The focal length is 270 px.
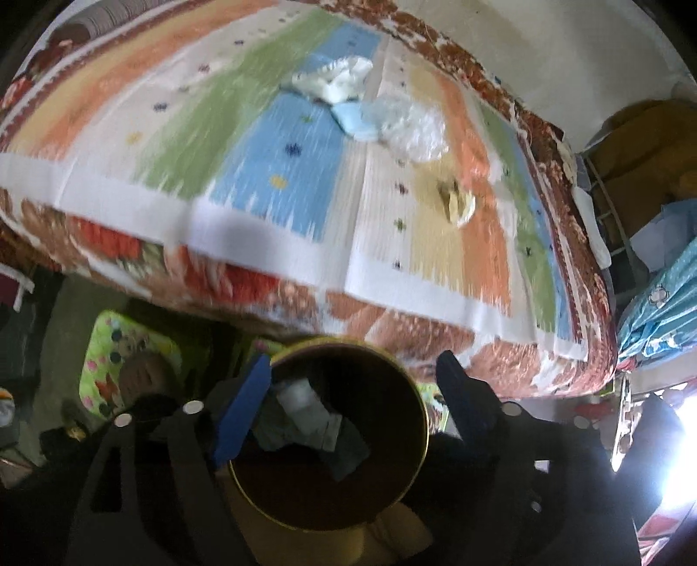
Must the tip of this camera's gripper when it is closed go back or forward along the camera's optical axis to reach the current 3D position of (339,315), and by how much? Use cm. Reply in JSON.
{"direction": "forward", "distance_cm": 13.4}

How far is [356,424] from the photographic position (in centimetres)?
42.1

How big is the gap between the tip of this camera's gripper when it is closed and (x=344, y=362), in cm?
28.2

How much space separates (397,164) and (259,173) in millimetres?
194

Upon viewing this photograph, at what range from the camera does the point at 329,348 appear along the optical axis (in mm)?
300

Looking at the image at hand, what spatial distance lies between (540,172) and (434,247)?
845 mm

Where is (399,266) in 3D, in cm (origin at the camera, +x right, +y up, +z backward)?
(4.9, 2.2, -28.0)

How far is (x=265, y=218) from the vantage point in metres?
0.23

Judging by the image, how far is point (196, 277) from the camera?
22.2 centimetres

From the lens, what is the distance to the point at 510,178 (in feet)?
1.80

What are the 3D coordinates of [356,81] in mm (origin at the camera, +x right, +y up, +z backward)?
(6, 301, -305)

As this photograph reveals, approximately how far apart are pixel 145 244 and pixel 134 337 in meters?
0.32

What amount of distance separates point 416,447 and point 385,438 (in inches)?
2.53

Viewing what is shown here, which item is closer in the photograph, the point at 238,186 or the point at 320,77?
the point at 238,186

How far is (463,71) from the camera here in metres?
0.72

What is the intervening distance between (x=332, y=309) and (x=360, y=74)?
1.097ft

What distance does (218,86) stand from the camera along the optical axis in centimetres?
24.9

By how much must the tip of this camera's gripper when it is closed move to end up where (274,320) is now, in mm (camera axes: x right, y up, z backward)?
(-82, 1, -139)

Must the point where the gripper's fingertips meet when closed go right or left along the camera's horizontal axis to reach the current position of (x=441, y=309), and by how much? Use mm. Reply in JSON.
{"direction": "right", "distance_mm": 101}

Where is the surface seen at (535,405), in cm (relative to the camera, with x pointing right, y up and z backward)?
(109.6, -70.5, -121.9)

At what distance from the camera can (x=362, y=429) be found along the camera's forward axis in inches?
15.87

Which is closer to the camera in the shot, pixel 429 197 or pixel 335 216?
pixel 335 216

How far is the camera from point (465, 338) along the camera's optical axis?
1.037ft

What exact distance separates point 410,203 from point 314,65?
31.9 centimetres

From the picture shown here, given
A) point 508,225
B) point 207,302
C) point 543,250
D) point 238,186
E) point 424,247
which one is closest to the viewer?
point 238,186

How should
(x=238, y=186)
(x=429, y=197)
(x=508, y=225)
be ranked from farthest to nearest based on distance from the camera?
1. (x=508, y=225)
2. (x=429, y=197)
3. (x=238, y=186)

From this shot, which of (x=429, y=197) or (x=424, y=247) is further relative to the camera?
(x=429, y=197)
